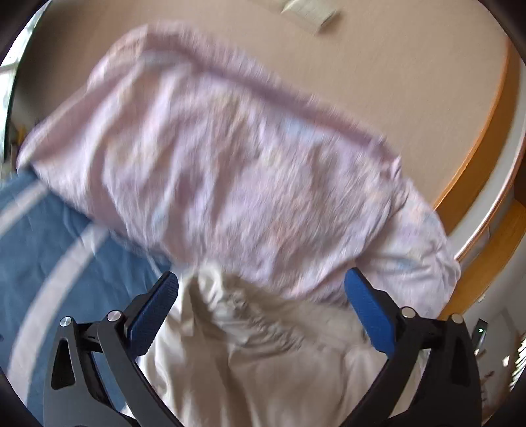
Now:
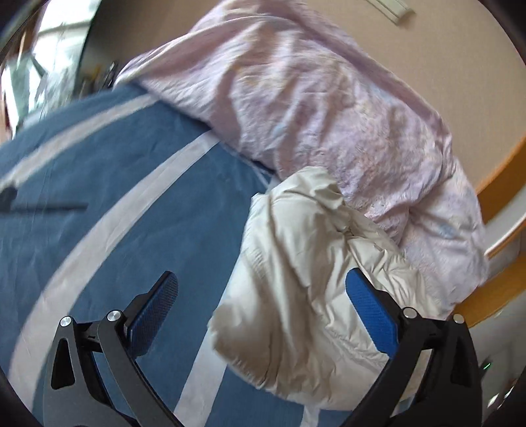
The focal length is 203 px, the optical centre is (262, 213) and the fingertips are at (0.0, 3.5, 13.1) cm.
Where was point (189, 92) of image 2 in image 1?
[68, 181]
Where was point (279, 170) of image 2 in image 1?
[174, 260]
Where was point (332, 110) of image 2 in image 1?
[224, 173]
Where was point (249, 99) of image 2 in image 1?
[121, 182]
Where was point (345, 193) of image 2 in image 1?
[260, 276]
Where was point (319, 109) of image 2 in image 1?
[206, 176]
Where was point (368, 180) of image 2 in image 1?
[288, 253]
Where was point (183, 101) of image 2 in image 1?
[65, 192]
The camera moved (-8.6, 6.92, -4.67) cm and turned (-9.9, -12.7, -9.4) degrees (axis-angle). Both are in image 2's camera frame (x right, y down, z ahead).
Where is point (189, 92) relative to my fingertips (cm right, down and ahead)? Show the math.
Match in image 1: (68, 181)
Lens distortion: too large to triangulate
Depth ≈ 25.0 cm
Right of the camera ≈ -10.9 cm
Down from the camera ≈ -18.1 cm
From the fingertips = (right, down, depth) - fingertips = (-10.9, -18.1, 25.0) - (0.0, 3.5, 13.1) = (-10.9, -21.6, 11.9) cm
If I closed now, would that point be between the fingertips? no
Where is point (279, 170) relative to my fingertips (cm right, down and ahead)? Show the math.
Match in image 1: (174, 260)
Lens distortion: too large to triangulate
Depth ≈ 30.6 cm
Right of the camera = (x - centre x) × depth / focal length = (279 - 262) × 30.6 / 203 = 2.6 cm
Down from the camera = (y - centre y) × depth / focal length = (170 - 213) × 30.6 / 203 = -6.5 cm
From the fingertips = (right, down, depth) - fingertips = (2.6, -6.5, 30.6) - (0.0, 3.5, 13.1) = (2.6, -10.0, 17.5) cm
If I closed now, would that point be between the fingertips? no
